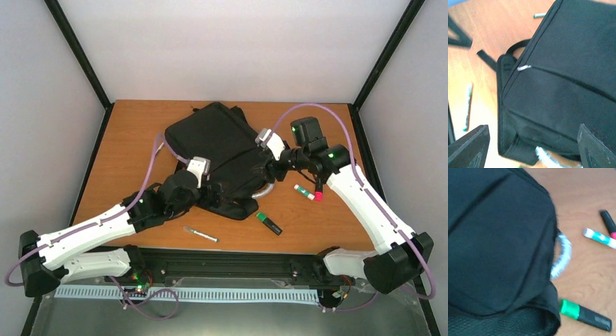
- The bag at (462, 221) — depth in centimeters?
- 24.6 cm
- Q: distance between the bag at (462, 221) and the point at (521, 321) in centimeters?
- 16.9 cm
- How far does the point at (494, 174) lie from the point of view of this shot in centimeters?
- 32.0 cm
- Can you tell if the point at (525, 254) is closer to the camera than the point at (538, 215)? Write 1 for yes and 0 for no.
- 1
